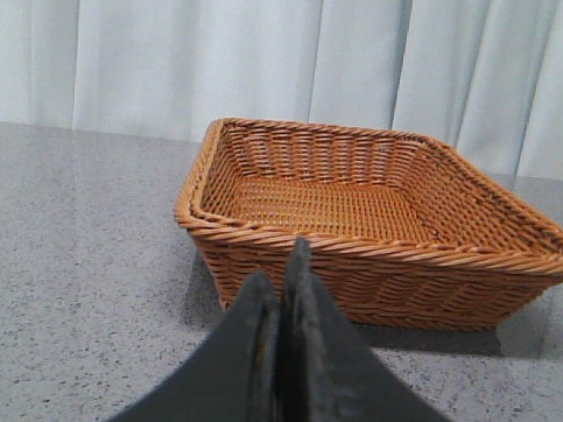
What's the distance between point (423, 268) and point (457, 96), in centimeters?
53.0 cm

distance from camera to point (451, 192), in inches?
19.8 in

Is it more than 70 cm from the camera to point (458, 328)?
nope

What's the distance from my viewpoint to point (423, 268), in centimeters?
30.8 cm

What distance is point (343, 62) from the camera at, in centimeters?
75.2 cm

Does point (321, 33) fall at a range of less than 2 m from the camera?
yep

